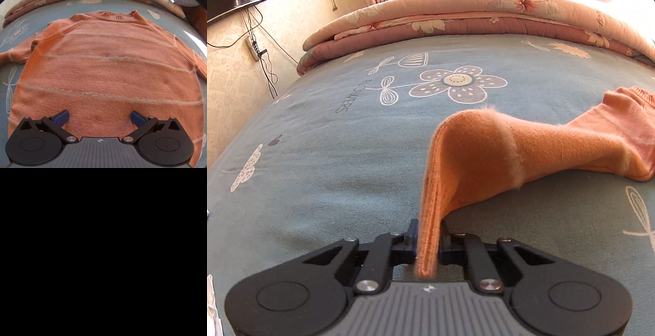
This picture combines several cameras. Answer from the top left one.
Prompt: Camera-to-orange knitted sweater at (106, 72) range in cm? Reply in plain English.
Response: It's 17.9 centimetres away.

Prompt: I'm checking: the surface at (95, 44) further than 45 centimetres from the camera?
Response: no

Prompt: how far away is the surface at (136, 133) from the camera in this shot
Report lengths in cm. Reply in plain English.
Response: The depth is 6.3 centimetres.

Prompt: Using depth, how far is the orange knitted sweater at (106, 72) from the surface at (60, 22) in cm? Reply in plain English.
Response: Close to 24.1 centimetres.

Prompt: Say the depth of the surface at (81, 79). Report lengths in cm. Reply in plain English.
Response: 17.3 centimetres from the camera.

